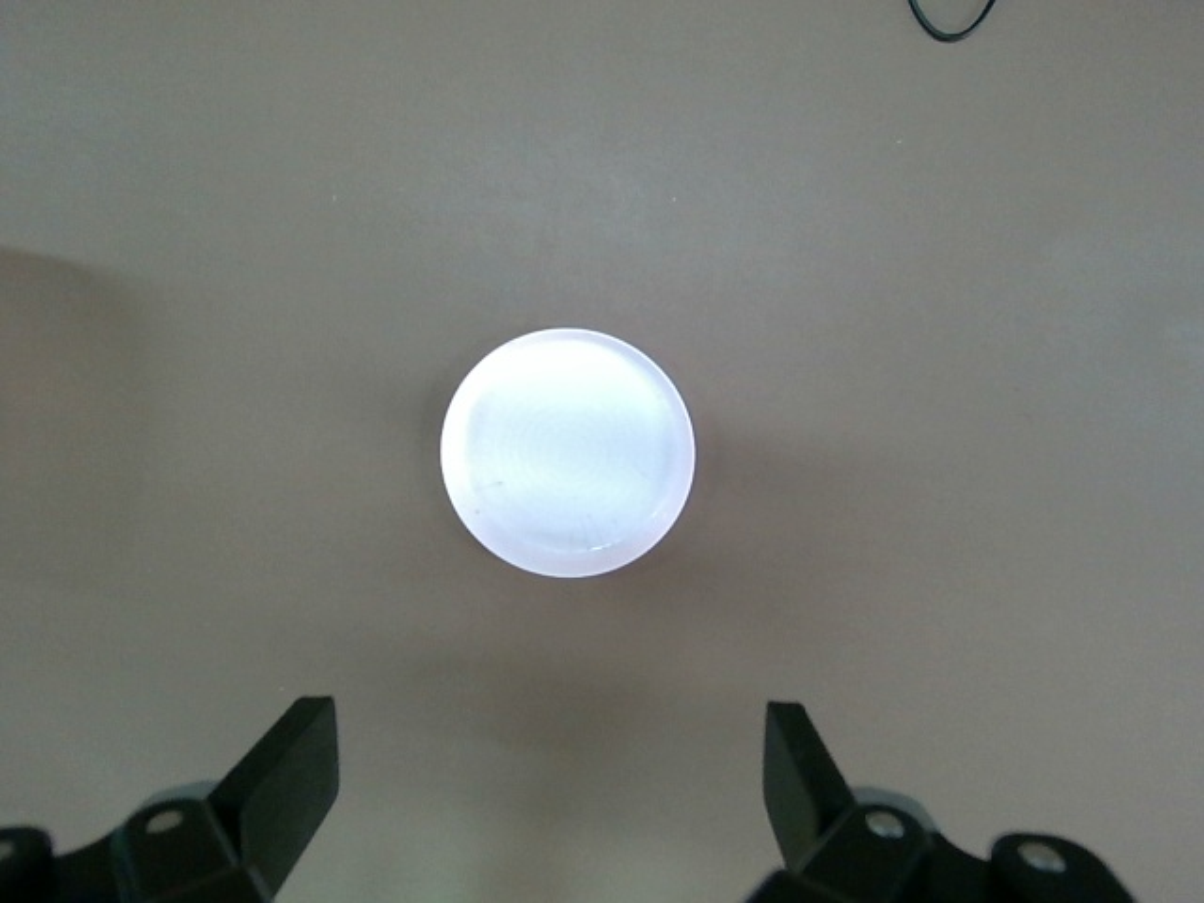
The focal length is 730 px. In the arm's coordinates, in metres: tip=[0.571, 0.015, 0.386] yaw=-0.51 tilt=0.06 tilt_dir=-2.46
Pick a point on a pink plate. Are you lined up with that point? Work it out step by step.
Pink plate: at (565, 452)
Going straight down, the gripper lands at: (598, 445)
Error right in the picture ≈ -0.026 m
Error up in the picture ≈ -0.005 m
Picture right, in the arm's axes = (cos(yaw), sin(yaw)) = (cos(-0.51), sin(-0.51)) = (0.873, -0.488)
Picture up, in the arm's axes = (-sin(yaw), cos(yaw)) = (0.488, 0.873)
Move = error right * picture right + error up * picture up = -0.026 * (0.873, -0.488) + (-0.005) * (0.488, 0.873) = (-0.025, 0.008) m
New position = tip + move = (0.571, 0.015) + (-0.025, 0.008) = (0.546, 0.023) m
Length of the move = sqrt((-0.025)^2 + 0.008^2) = 0.026 m
Lined up (within 0.02 m)? 0.026 >= 0.02, so no
